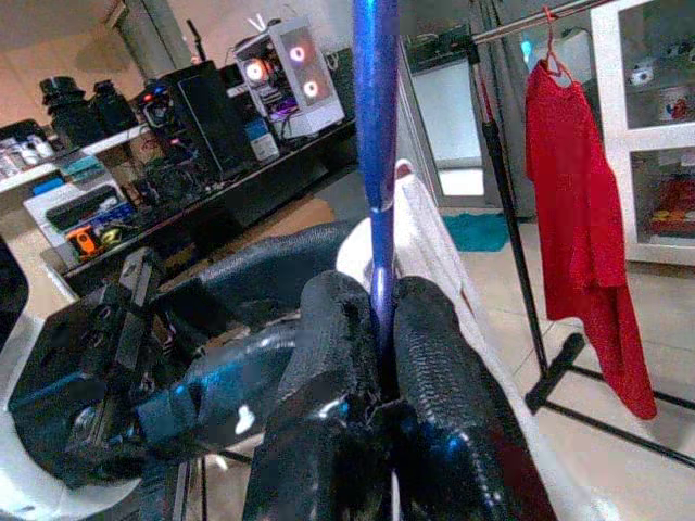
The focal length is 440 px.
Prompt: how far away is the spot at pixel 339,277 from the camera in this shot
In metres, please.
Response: I'd say 0.086 metres.

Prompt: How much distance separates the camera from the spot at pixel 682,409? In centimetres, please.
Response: It's about 92.2 centimetres away.

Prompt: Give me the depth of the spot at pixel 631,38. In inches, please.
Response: Around 41.2 inches.

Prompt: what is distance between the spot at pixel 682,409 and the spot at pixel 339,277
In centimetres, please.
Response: Looks like 114.3 centimetres.

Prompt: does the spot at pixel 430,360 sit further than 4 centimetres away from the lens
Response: yep

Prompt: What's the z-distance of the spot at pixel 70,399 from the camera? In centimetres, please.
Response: 11.6 centimetres, roughly.

